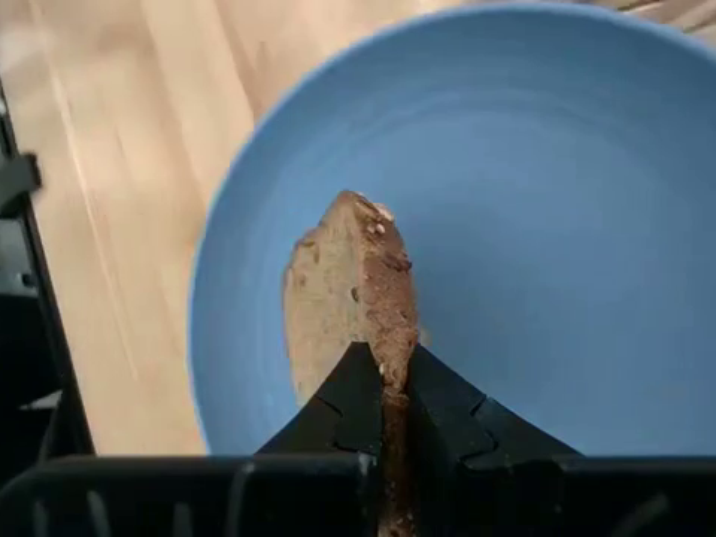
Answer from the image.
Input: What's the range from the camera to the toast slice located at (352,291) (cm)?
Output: Roughly 11.2 centimeters.
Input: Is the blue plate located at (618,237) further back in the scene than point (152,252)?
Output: No.
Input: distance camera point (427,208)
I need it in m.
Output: Roughly 0.168 meters.
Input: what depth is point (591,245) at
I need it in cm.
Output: Roughly 14.5 centimeters.
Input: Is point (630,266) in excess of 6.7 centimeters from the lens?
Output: Yes.
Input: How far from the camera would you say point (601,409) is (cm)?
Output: Roughly 14.4 centimeters.
